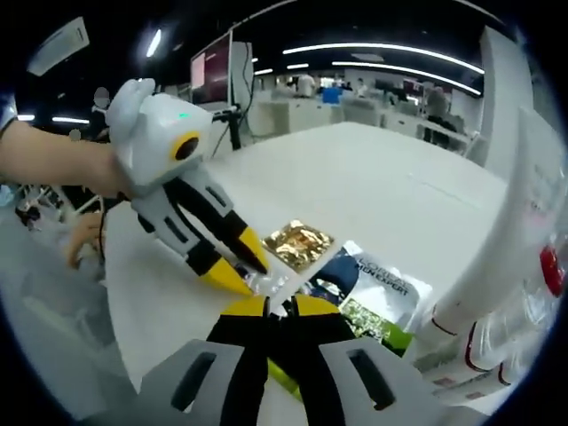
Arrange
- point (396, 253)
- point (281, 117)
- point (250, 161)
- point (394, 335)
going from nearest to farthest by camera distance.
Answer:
point (394, 335)
point (396, 253)
point (250, 161)
point (281, 117)

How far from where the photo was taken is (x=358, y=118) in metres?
1.624

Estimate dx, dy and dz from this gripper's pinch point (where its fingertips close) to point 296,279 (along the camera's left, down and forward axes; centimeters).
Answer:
(-0.5, 1.0, 5.4)

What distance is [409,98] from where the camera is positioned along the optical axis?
303.1cm

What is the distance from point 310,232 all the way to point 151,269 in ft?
0.701

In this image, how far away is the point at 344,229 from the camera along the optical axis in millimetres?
236

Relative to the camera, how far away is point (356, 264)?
0.613 ft

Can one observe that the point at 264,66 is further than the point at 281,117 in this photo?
Yes

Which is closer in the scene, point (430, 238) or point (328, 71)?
point (430, 238)

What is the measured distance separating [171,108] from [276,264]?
0.581 ft

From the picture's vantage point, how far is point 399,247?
7.92 inches

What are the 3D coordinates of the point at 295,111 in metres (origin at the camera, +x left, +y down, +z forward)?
(-0.212, -1.539, 2.527)

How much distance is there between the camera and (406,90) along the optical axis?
3.012 meters

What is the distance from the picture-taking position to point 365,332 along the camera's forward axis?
12.4 cm

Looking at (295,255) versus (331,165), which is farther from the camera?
(331,165)

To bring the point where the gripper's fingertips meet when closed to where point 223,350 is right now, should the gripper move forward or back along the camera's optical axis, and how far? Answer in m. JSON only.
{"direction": "back", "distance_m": 0.075}

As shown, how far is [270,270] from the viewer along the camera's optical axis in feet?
0.633

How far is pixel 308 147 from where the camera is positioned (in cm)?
52.2

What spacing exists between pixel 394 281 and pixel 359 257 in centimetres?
4.9

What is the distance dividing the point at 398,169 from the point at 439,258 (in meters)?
0.289

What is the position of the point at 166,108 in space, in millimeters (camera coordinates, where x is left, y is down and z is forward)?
(79, -73, 98)

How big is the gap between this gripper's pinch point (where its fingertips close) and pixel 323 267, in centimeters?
6.8

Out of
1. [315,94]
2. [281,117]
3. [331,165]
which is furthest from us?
[315,94]

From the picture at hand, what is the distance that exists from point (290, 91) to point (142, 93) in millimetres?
4539

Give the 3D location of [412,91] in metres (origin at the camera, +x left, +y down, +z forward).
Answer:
(-3.085, -2.871, 2.904)

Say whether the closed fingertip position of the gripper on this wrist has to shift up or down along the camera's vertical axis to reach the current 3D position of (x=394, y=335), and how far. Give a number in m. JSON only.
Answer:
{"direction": "down", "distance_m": 0.048}

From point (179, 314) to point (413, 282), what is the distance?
243mm
